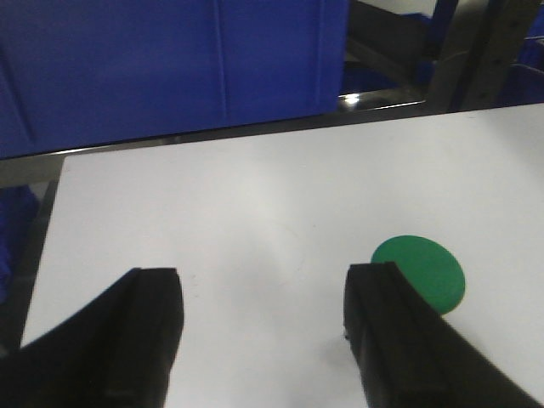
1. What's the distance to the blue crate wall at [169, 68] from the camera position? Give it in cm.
~39.7 cm
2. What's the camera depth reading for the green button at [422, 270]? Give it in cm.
~19.7 cm
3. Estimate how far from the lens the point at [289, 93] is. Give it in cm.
~43.7 cm
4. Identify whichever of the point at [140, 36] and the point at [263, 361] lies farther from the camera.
the point at [140, 36]
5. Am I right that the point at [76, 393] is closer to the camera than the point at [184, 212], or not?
yes
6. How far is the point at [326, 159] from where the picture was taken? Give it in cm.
~33.7 cm
